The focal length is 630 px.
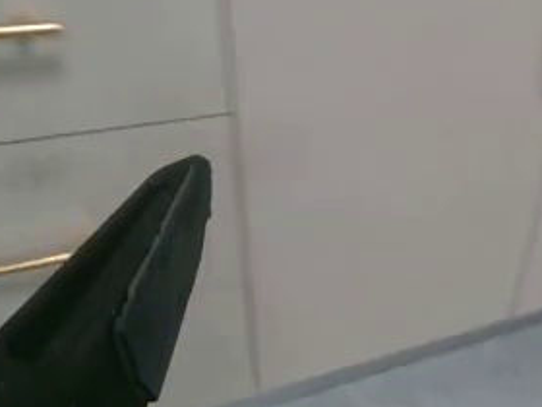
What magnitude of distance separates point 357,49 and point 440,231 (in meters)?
0.321

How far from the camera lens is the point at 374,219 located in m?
0.791

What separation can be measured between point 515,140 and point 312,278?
12.53 inches

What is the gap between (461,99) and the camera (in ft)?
2.306

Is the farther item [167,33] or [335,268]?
[335,268]

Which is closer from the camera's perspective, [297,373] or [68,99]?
[68,99]

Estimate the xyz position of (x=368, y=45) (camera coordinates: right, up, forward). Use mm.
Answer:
(99, 160, 627)

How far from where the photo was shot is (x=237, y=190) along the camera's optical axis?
2.301 ft

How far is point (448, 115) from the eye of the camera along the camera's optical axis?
0.713 metres

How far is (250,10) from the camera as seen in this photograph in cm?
57.3

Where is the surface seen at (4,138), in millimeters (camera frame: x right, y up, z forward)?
(-223, 57, 597)

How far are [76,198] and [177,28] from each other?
199 millimetres

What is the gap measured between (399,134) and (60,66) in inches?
13.85

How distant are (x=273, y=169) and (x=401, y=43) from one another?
0.192 meters

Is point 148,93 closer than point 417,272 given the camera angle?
Yes

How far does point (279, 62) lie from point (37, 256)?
309 mm

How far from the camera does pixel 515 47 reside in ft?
2.215

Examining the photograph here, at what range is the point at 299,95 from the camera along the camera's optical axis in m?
0.646

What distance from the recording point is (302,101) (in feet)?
2.135

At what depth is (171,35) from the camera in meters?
0.571

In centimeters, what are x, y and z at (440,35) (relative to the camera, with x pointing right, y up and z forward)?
(17.7, 17.8, 64.1)
